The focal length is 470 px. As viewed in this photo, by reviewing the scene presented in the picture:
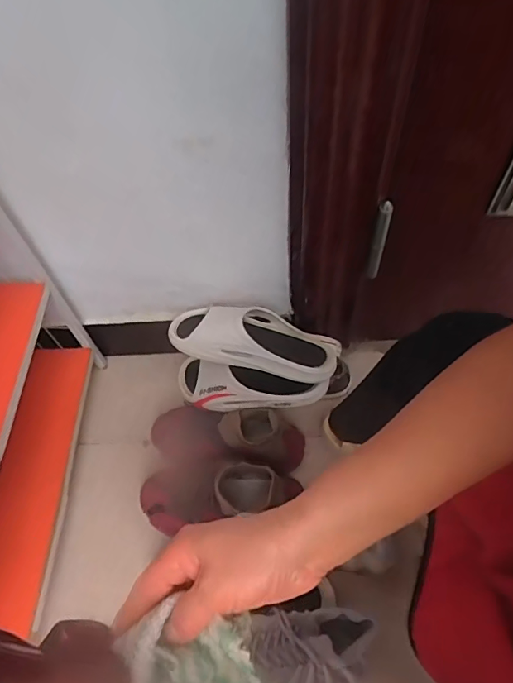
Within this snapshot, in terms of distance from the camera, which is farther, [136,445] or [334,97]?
[136,445]

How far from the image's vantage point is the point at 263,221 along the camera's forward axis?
2.210ft

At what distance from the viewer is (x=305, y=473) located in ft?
2.711

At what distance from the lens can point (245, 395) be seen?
2.509 ft

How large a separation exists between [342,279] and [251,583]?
1.968ft

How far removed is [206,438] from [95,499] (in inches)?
8.69

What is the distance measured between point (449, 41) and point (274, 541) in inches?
16.67

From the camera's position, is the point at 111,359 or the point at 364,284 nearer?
the point at 364,284

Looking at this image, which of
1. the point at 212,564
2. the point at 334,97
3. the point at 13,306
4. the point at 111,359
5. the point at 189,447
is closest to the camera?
the point at 212,564

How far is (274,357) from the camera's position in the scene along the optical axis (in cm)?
71.7

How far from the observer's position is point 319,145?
553 mm

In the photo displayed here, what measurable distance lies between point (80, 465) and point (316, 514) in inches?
26.04

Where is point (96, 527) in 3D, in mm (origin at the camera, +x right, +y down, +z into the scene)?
(-265, 307, 785)

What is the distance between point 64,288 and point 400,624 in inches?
28.48

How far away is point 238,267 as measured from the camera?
0.767 m

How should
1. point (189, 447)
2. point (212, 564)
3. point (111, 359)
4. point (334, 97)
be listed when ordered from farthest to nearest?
point (111, 359) → point (189, 447) → point (334, 97) → point (212, 564)

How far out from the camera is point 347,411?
2.100 feet

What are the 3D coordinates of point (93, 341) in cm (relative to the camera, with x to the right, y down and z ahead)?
(-30.9, 0.1, 90.2)

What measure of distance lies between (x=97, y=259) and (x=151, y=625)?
0.577m

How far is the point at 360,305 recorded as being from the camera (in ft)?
2.843

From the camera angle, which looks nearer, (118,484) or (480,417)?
(480,417)

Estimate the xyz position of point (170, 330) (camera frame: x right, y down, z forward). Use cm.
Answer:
(-13.8, -1.8, 76.3)

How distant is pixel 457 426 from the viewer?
298 mm
